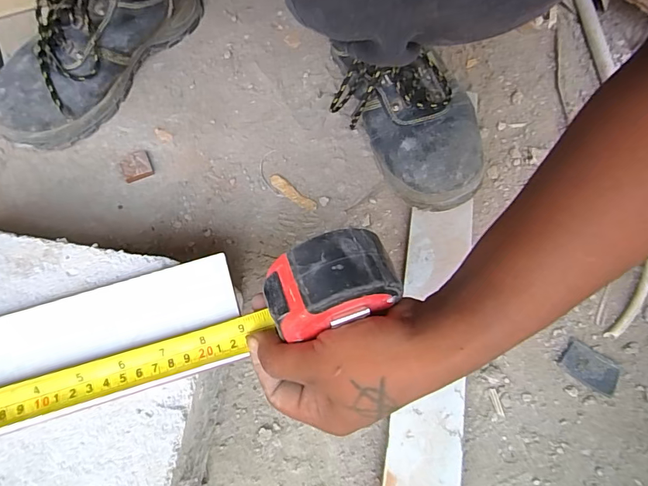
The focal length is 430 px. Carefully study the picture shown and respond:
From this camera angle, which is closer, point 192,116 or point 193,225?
point 193,225

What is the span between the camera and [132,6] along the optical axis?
0.425 meters

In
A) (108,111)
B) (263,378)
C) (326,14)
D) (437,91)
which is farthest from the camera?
(108,111)

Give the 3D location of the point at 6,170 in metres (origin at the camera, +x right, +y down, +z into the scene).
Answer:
(-0.336, -0.076, 0.450)

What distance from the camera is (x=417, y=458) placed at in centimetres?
34.3

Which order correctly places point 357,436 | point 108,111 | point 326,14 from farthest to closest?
1. point 108,111
2. point 357,436
3. point 326,14

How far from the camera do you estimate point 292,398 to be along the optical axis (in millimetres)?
257

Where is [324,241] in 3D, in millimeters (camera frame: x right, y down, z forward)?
(0, -1, 223)

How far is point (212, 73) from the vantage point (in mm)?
503

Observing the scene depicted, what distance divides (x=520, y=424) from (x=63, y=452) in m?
0.355

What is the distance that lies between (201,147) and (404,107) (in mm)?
220

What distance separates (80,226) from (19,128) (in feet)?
0.367

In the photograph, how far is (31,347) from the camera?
0.899ft

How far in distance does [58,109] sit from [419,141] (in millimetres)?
358

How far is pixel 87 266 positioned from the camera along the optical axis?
298 millimetres

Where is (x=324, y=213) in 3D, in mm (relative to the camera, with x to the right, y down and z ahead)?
(1, -30, 437)

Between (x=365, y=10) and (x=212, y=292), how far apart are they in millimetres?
193

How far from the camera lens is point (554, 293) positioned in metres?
0.200

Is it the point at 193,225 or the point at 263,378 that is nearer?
the point at 263,378

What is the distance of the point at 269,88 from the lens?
0.494 metres

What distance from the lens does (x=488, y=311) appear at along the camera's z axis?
0.677 ft

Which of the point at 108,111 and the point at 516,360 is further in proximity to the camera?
the point at 108,111

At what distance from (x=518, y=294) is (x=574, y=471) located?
26.6 cm
